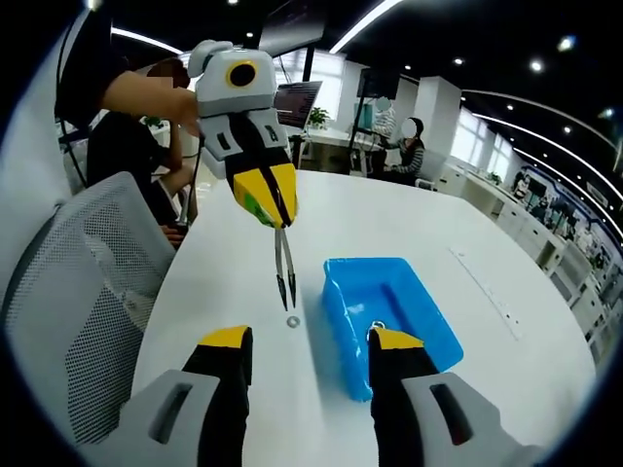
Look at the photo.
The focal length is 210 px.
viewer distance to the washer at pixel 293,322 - 22.5 cm
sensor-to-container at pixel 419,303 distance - 22.8 cm
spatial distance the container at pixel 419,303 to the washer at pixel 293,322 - 15.9 cm
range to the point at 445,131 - 319.0 cm
